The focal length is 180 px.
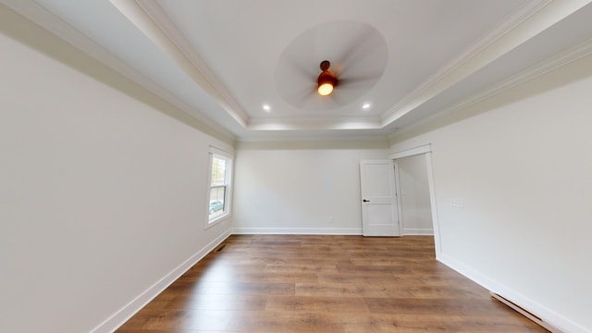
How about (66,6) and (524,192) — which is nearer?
(66,6)

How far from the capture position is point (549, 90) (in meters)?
1.72

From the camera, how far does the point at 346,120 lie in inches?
155

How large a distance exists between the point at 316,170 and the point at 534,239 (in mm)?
3454

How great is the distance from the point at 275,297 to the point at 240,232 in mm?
2666

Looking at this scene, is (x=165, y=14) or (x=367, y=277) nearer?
(x=165, y=14)

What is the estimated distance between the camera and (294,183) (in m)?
4.60

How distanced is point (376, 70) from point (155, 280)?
12.2 ft

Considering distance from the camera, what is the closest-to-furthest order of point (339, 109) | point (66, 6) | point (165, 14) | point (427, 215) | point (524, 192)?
point (66, 6) < point (165, 14) < point (524, 192) < point (339, 109) < point (427, 215)

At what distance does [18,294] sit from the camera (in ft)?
3.56

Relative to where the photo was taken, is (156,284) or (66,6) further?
(156,284)

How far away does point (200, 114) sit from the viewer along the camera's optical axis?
302cm

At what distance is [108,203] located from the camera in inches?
63.5

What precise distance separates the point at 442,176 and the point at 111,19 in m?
4.33

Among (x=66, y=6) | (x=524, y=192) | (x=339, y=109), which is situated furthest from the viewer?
(x=339, y=109)

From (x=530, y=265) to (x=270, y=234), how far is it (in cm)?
410

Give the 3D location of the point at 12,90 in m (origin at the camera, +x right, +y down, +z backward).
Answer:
(-1.75, -0.47, -1.09)

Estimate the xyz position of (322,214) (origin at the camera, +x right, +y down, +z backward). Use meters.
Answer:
(0.68, 1.22, -4.51)

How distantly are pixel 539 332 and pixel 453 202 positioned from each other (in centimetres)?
153

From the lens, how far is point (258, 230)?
14.7ft

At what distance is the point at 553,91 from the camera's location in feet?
5.55

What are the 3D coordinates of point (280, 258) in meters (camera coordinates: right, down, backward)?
(-0.27, 1.62, -3.11)

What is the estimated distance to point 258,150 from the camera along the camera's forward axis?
469 cm
